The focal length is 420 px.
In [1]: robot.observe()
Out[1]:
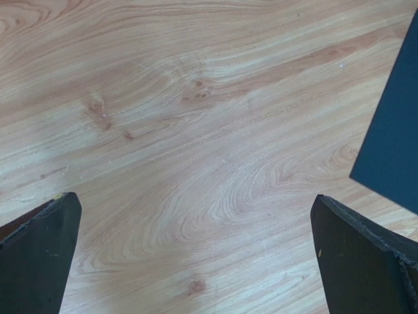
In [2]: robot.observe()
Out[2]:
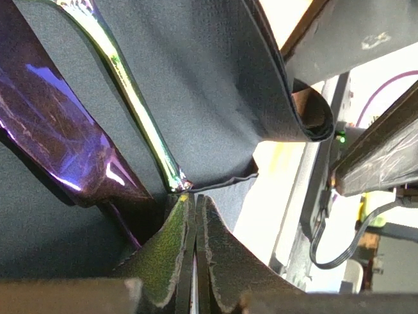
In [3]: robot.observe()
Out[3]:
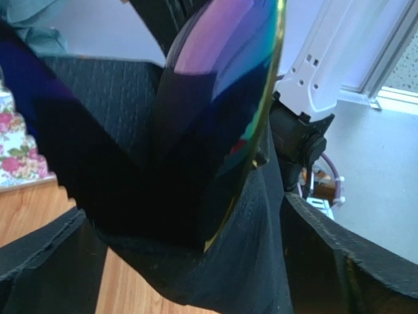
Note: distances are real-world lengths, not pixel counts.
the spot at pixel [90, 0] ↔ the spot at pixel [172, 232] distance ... 68.5 cm
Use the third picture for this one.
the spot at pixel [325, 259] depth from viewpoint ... 10.0 cm
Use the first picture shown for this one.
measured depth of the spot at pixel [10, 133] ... 32.7 cm
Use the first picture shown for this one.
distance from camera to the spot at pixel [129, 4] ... 35.9 cm
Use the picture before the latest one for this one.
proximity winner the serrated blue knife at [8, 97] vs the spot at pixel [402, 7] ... the serrated blue knife at [8, 97]
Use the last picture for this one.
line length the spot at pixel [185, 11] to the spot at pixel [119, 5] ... 64.3 cm
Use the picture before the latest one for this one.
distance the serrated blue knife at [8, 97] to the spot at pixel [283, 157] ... 23.5 cm
